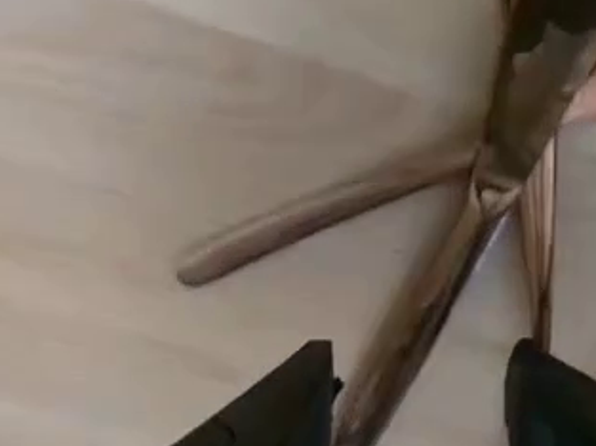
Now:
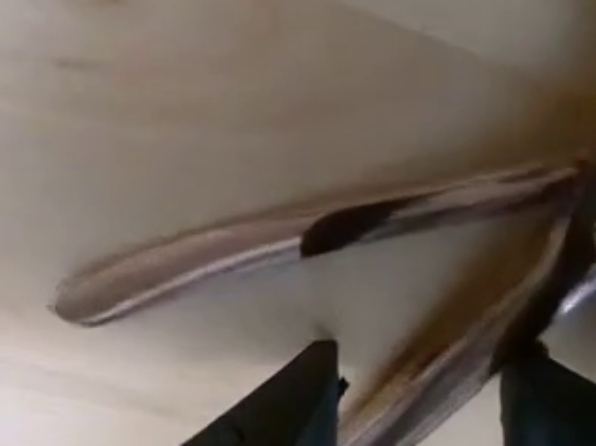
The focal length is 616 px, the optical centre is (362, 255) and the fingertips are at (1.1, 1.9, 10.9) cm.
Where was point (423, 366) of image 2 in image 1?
[407, 329]
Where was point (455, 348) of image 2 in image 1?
[423, 308]
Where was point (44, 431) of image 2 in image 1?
[135, 406]
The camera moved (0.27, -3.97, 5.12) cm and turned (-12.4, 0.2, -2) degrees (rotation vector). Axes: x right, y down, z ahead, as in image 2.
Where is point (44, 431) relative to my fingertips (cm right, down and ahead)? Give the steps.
In image 1: (135, 406)
Lens distortion: small
Corrected for the turn = (135, 406) rotated by (12.4, -0.2, 2) degrees = (136, 262)
Shift in y = 262 − 431 = -169 px
Pixels from centre = 262 − 255 = 7 px
Depth = (focal length × move down − pixels from centre × move ahead) / shift = (616 × (-3.97) − 7 × 5.12) / (-169) = (-2445.52 − 35.84) / (-169) = -2481.36 / (-169) = 14.7 cm
Right of the camera = (x − centre x) × depth / focal length = (44 − 362) × 14.7 / 616 = -7.6 cm
Down from the camera = (y − centre y) × depth / focal length = (431 − 255) × 14.7 / 616 = 4.2 cm
Offset = (right, down, depth) − fingertips = (-7.6, 4.2, 14.7) − (1.1, 1.9, 10.9) = (-8.7, 2.3, 3.8) cm
Is that point where the fingertips would close? no
